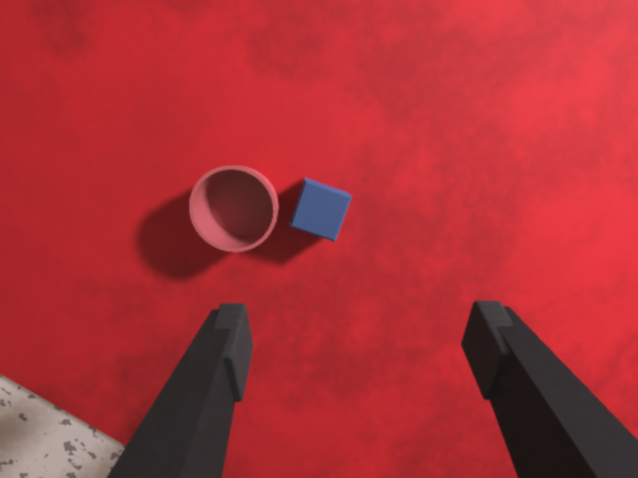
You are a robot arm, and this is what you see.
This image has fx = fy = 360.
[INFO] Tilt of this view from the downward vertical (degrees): 13 degrees
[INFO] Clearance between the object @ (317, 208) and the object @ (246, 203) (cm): 0.6 cm
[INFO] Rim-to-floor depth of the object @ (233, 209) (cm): 2.1 cm
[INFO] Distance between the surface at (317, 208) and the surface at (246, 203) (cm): 3.9 cm
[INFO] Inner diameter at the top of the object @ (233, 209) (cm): 3.4 cm
